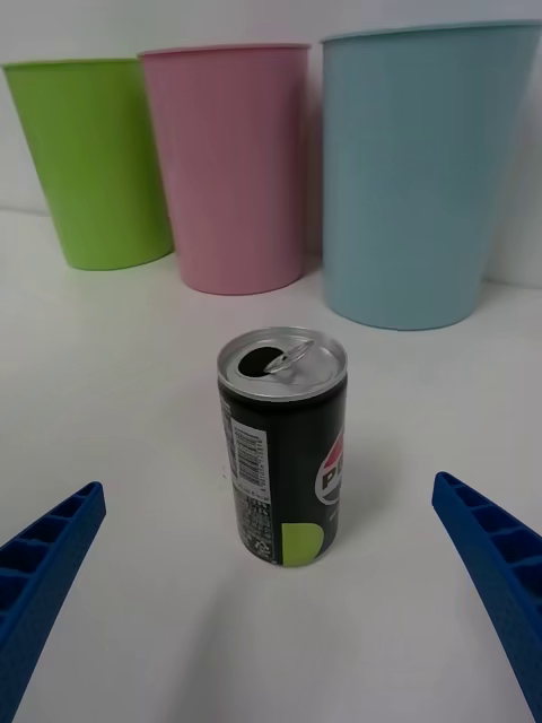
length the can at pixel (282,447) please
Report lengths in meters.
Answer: It comes to about 0.111 m.
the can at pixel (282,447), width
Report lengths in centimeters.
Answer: I'd estimate 4.7 cm.
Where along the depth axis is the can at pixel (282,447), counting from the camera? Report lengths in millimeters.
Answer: About 166 mm.
